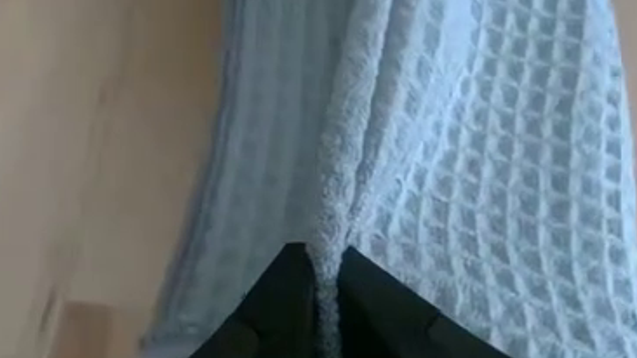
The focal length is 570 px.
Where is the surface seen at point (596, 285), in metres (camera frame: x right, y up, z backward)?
(0.067, -0.026, -0.146)

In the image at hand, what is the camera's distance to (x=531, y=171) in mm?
155

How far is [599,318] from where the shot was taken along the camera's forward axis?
0.142 metres

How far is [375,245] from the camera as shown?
130 mm

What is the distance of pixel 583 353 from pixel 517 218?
0.034 metres

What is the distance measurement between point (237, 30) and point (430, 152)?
0.065m

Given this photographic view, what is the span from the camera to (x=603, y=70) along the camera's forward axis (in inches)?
6.73

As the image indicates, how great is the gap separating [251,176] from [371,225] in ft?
0.109

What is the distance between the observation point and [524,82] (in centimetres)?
16.5

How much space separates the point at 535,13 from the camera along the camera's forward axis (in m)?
0.173

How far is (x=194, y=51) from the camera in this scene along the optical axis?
6.44 inches

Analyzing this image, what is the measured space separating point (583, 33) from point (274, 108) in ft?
0.312

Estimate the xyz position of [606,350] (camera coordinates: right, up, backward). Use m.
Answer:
(0.067, -0.040, -0.139)

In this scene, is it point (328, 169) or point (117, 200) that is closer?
point (328, 169)

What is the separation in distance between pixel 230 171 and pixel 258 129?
0.014 metres

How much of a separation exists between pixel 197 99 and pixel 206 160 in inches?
0.78

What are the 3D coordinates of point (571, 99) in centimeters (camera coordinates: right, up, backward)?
(7.0, 2.2, -16.5)

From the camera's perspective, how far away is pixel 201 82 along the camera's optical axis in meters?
0.160

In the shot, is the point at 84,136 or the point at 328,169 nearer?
the point at 328,169

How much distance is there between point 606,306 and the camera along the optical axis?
0.473ft
